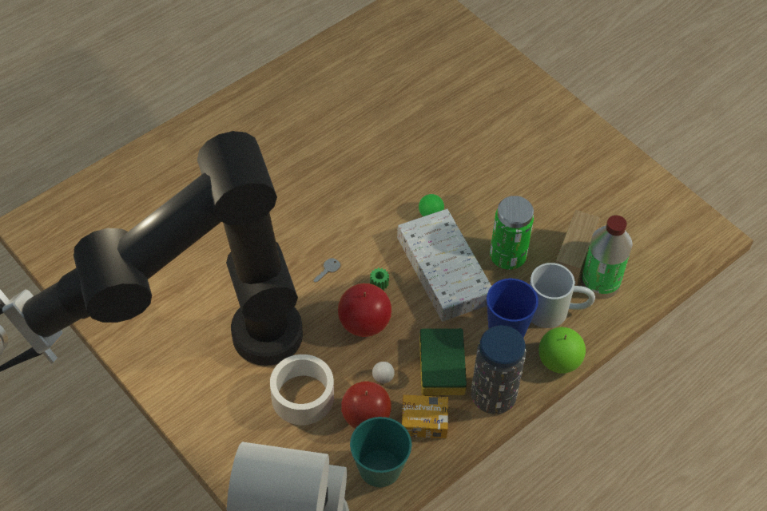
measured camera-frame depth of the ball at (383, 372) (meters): 1.95
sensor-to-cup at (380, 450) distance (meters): 1.91
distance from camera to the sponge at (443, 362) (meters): 1.97
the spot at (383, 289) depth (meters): 2.07
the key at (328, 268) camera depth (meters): 2.10
